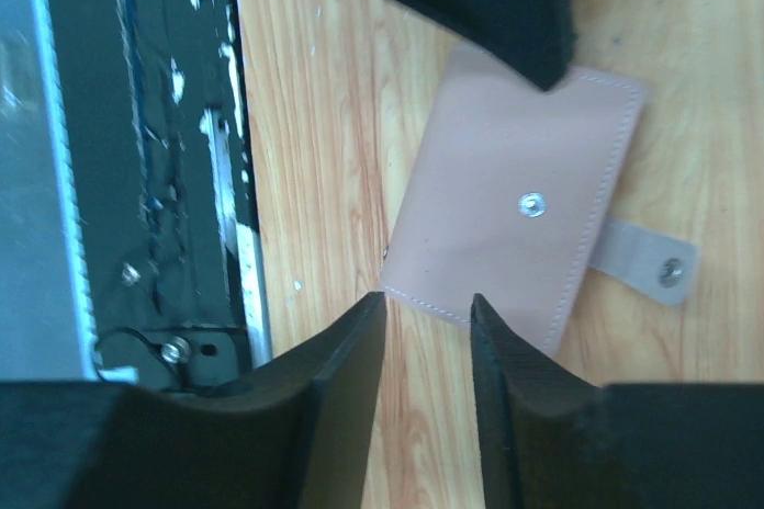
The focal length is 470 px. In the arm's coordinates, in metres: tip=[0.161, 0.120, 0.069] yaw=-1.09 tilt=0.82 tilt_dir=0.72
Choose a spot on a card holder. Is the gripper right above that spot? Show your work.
Card holder: at (508, 224)
Spot straight below the gripper: (453, 285)
Offset right in the image ≈ 0.021 m
Offset up in the image ≈ 0.024 m
Image right, in the arm's axes = (cos(yaw), sin(yaw)) = (cos(-1.09), sin(-1.09)) = (0.462, -0.887)
Image up, in the arm's axes = (-sin(yaw), cos(yaw)) = (0.887, 0.462)
Move = offset right × image right + offset up × image up = 0.021 × (0.462, -0.887) + 0.024 × (0.887, 0.462) = (0.031, -0.008) m
New position = tip + move = (0.161, 0.120) + (0.031, -0.008) = (0.192, 0.112) m
Distance to move = √(0.031² + (-0.008)²) = 0.032 m
Lined up (within 0.02 m)? 0.032 ≥ 0.02, so no
